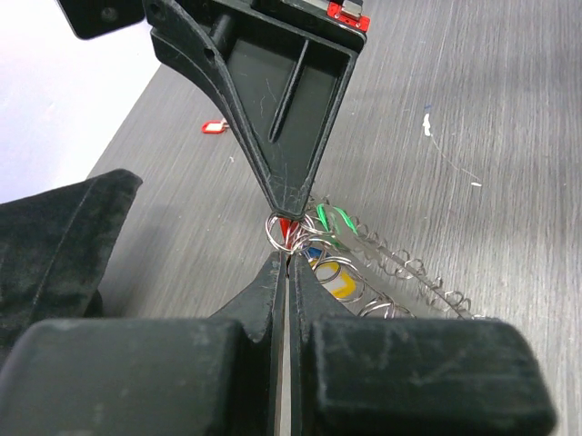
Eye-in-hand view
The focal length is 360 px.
Could you check which is nearer to the camera, the spot at pixel (419, 190) or the spot at pixel (388, 119)?
Answer:
The spot at pixel (419, 190).
Can you tell how far the spot at pixel (33, 43) is from the camera?
Answer:
About 55.6 cm.
What depth would a depth sensor at the camera report for the spot at pixel (508, 313)?
Answer:
About 26.1 cm.
For the spot at pixel (223, 242) and the spot at pixel (83, 105), whose distance to the camera is larger?
Answer:
The spot at pixel (83, 105).
What is the distance between the camera and the spot at pixel (414, 268)?
Answer:
About 30.6 cm.
What is the direct line distance between the spot at pixel (388, 119) and the spot at pixel (83, 105)?
Answer:
About 54.0 cm.
